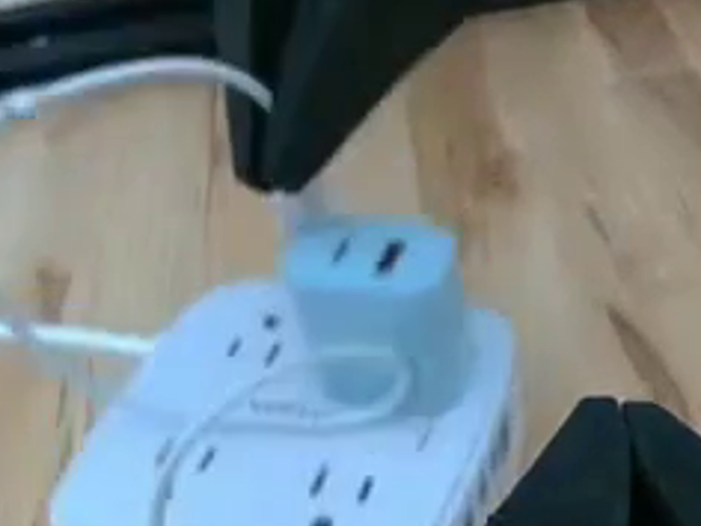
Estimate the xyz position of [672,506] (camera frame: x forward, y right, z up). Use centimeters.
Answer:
(7.7, 2.7, -2.1)

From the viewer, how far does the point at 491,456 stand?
0.863 feet

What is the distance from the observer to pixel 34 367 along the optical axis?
381 mm

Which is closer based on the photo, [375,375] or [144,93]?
[375,375]

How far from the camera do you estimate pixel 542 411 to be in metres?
0.306

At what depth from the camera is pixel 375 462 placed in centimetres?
25.6

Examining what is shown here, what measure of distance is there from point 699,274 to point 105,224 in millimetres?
252

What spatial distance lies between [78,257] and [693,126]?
265 millimetres

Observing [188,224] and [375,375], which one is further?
[188,224]

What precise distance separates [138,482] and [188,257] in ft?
0.496

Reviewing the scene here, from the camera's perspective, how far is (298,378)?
0.922ft

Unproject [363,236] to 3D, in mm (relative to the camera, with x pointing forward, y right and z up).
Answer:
(258, 4, 7)

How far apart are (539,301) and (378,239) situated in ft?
0.354

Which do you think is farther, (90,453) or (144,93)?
(144,93)

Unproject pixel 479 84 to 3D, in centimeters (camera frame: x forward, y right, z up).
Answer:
(46.2, 6.3, 8.5)

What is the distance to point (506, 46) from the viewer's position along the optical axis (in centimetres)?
48.3

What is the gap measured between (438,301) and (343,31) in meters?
0.070

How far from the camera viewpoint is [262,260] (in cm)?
40.1

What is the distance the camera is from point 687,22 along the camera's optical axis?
46.4cm

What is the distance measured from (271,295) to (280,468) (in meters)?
0.065

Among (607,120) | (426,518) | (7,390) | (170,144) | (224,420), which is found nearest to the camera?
(426,518)

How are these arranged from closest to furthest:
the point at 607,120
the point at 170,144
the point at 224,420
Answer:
the point at 224,420, the point at 607,120, the point at 170,144

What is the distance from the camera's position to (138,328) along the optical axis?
1.261 ft
